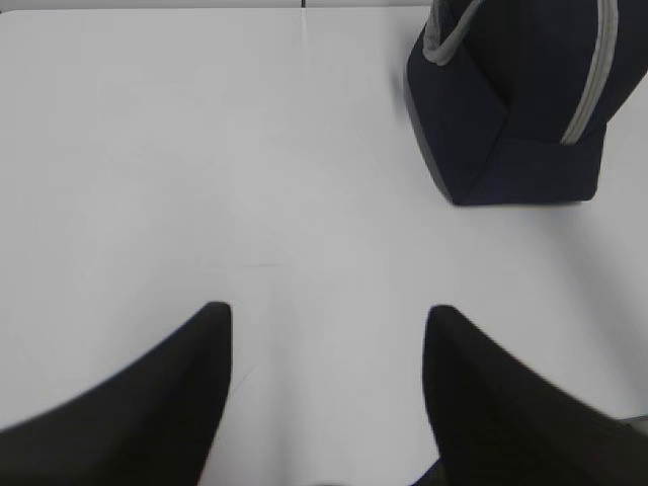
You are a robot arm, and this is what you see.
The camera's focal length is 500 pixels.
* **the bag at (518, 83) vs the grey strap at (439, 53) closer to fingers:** bag
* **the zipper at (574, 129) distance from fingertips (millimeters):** 375
